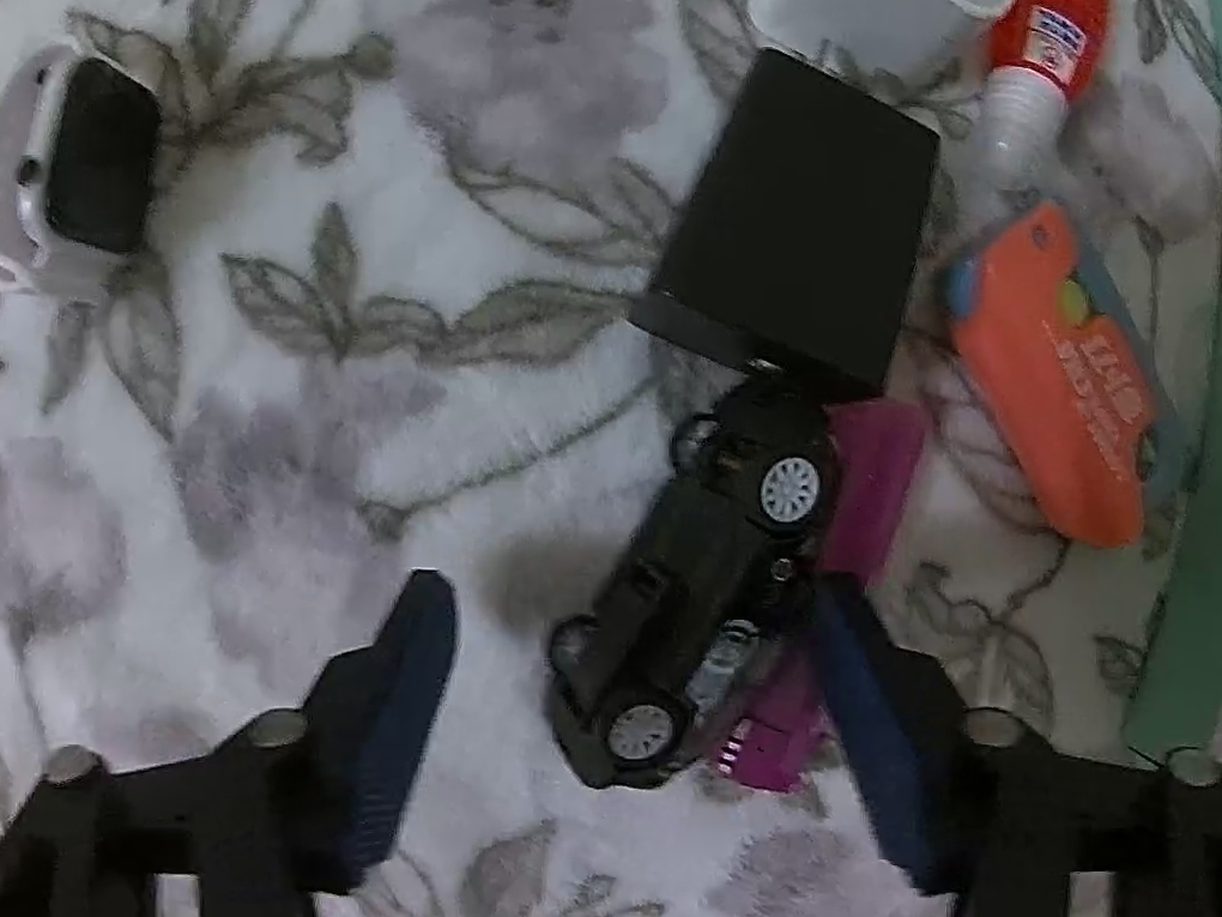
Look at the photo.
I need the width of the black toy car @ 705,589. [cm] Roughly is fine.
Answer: 3 cm
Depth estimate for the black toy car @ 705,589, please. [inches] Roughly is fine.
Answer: 4 in
